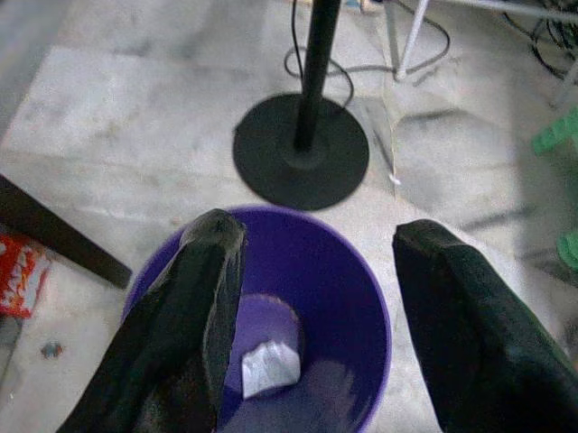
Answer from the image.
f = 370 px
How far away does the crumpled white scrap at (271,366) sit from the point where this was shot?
It's 60.4 centimeters away.

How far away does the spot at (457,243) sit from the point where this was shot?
It's 7.9 centimeters away.

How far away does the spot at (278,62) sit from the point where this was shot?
It's 87.5 centimeters away.

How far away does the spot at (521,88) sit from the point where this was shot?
It's 90.8 centimeters away.

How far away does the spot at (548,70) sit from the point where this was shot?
It's 93.6 centimeters away.

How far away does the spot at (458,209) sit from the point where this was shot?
It's 77.8 centimeters away.

